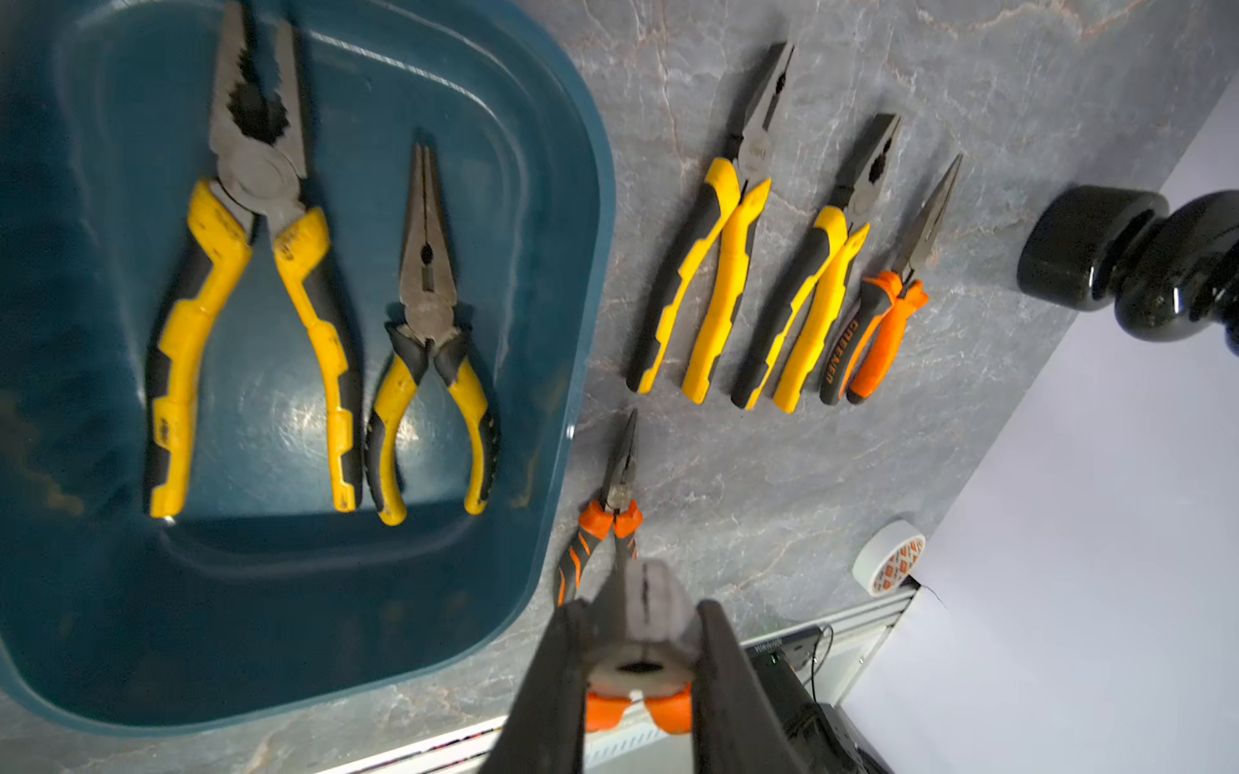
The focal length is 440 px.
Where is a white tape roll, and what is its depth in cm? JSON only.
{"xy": [888, 557], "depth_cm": 49.1}
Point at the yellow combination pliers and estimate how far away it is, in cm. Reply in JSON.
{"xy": [255, 124], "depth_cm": 13.9}
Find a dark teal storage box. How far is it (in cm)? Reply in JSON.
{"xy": [260, 605], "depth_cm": 19.8}
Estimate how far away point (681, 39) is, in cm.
19.0
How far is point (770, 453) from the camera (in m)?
0.350
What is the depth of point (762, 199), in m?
0.222
